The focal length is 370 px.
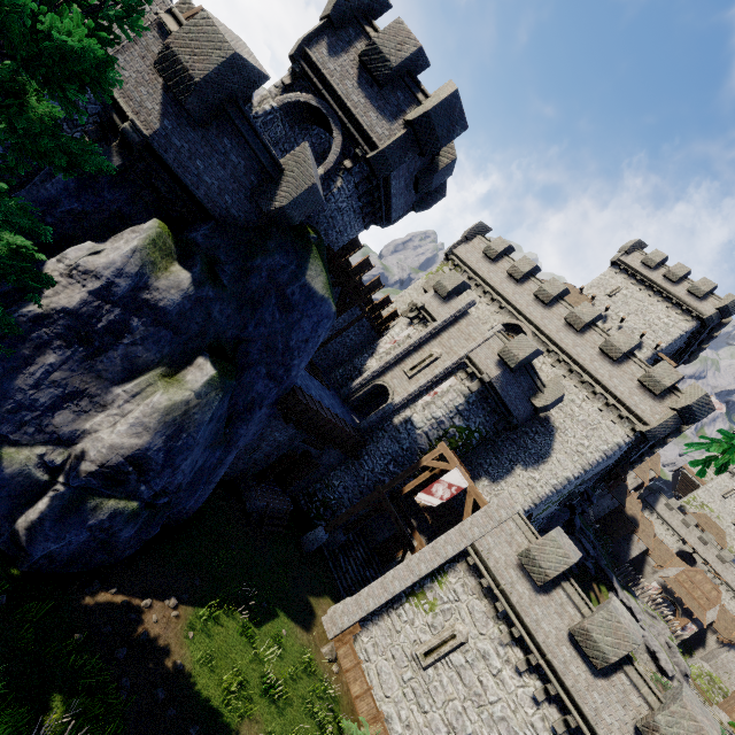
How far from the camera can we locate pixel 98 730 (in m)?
8.27

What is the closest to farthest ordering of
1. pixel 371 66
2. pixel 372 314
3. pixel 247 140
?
pixel 247 140
pixel 371 66
pixel 372 314

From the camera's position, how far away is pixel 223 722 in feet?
34.9

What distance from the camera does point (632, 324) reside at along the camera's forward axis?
3625cm

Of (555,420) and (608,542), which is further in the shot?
(608,542)

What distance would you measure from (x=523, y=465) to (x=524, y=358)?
23.6ft

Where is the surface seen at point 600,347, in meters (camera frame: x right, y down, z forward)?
(15.27, -1.32, 24.12)

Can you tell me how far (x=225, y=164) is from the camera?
412 inches

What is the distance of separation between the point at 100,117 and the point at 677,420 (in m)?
29.1

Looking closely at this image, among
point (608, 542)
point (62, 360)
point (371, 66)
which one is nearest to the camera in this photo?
point (62, 360)

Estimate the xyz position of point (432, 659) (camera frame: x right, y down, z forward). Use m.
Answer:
(2.81, 12.65, 15.91)

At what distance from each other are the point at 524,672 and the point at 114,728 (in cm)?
1423

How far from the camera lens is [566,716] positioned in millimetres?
13656

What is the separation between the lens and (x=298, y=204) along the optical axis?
37.2 ft

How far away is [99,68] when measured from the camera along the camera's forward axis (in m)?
5.35

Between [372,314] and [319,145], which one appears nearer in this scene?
[319,145]

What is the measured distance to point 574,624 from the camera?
1445 centimetres

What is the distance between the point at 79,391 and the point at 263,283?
590 cm

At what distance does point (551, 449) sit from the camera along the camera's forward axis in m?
23.2

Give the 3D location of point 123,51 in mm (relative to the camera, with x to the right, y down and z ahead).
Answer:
(-6309, -8179, 9500)

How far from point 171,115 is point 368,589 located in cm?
1966

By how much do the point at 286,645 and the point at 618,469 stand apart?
84.2 feet

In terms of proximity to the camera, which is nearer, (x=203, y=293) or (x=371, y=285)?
(x=203, y=293)
